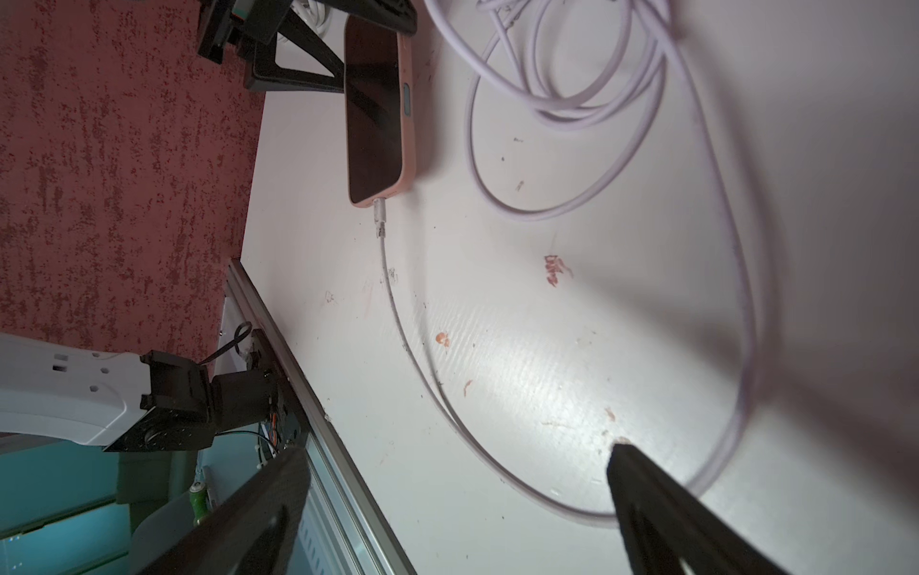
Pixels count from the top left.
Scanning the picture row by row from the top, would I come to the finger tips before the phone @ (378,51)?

no

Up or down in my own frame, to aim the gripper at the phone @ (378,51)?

up

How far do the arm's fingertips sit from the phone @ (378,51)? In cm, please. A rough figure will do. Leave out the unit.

25

